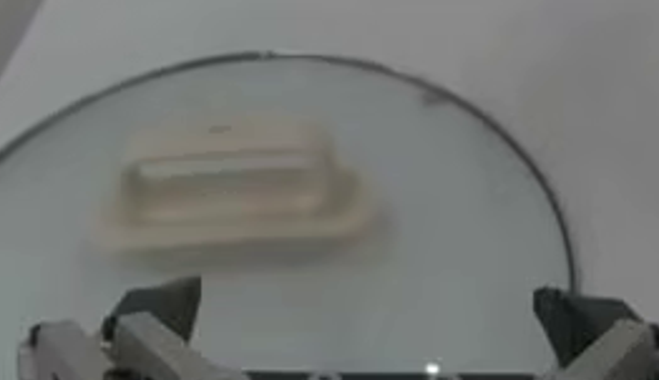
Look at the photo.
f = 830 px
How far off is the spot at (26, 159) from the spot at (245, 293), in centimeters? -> 14.1 centimetres.
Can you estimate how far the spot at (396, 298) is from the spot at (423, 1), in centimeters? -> 22.6 centimetres.
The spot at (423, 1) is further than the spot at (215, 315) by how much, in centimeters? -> 16.2 centimetres.
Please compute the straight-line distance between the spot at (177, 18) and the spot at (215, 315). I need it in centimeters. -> 22.4 centimetres.
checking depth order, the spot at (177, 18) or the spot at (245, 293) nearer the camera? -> The spot at (245, 293).
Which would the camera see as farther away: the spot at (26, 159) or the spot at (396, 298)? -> The spot at (26, 159).
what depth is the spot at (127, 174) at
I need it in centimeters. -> 32.3 centimetres.
